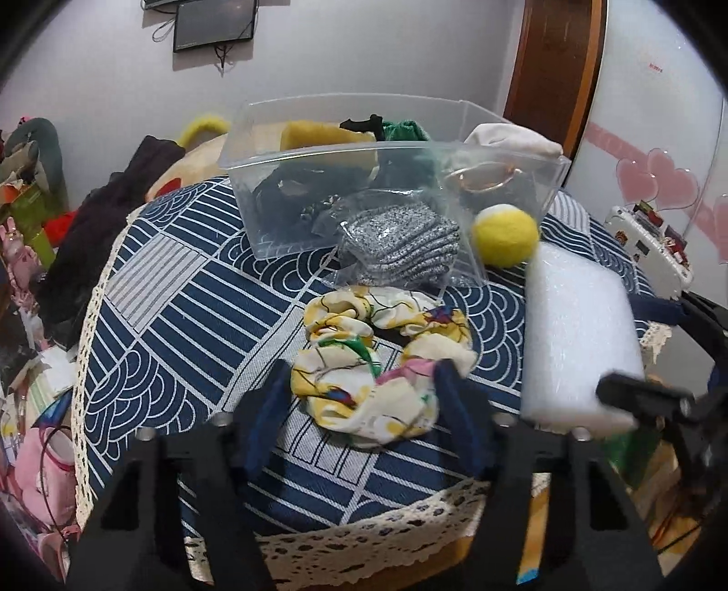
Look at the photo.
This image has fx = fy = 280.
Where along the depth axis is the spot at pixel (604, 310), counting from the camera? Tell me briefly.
I'd estimate 12.4 cm.
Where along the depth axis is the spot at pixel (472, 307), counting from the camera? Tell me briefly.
I'd estimate 16.0 cm.
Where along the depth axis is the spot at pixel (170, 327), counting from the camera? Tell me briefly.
I'd estimate 13.3 cm.
